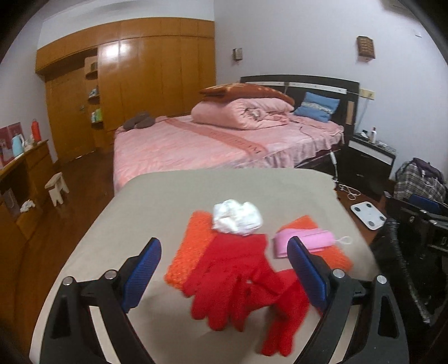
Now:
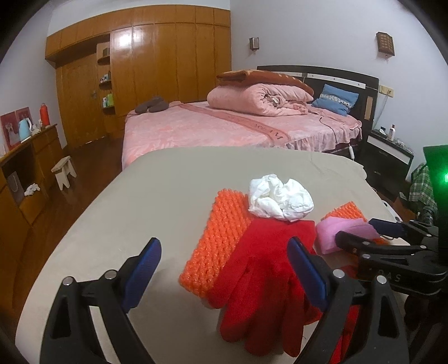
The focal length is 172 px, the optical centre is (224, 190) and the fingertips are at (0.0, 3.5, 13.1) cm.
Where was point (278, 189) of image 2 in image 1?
[234, 211]
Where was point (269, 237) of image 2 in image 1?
[226, 248]
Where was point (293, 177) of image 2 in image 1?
[251, 199]
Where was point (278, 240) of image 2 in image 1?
[233, 249]
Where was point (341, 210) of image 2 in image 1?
[296, 222]
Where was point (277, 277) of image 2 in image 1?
[229, 275]
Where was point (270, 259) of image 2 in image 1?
[225, 263]
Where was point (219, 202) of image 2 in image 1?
[192, 221]
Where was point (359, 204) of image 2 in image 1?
[317, 215]
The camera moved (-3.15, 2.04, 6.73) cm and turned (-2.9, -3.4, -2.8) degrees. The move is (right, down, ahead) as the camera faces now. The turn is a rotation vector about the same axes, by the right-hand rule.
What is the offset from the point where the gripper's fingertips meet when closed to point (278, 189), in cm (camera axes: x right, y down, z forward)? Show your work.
In image 1: (234, 211)
Lens distortion: small
With the camera's turn undone = (234, 211) rotated by (2.9, 3.4, 2.8) degrees = (243, 203)
Disparity in x = 243 - 278 = -35 px
Pixels from centre = 243 - 224 = 19 px
Depth = (focal length * move right - pixels from centre * move ahead) / disparity = (172 * (-3.15) - 19 * 6.73) / (-35) = (-541.8 - 127.87) / (-35) = -669.67 / (-35) = 19.1 cm
Right of the camera: about 6.2 cm
Down from the camera: about -0.2 cm
From the fingertips = (right, down, depth) - fingertips = (6.2, -0.2, 19.1) - (0.0, 3.5, 13.1) = (6.2, -3.7, 6.0) cm
If I closed now, would that point be between the fingertips? no
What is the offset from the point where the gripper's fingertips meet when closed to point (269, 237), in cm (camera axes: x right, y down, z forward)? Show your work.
In image 1: (226, 248)
Lens distortion: too large to triangulate
Depth: about 16.3 cm
Right of the camera: about 4.6 cm
Down from the camera: about 4.7 cm
From the fingertips = (right, down, depth) - fingertips = (4.6, 4.7, 16.3) - (0.0, 3.5, 13.1) = (4.6, 1.2, 3.2) cm
If I closed now, would that point be between the fingertips? no
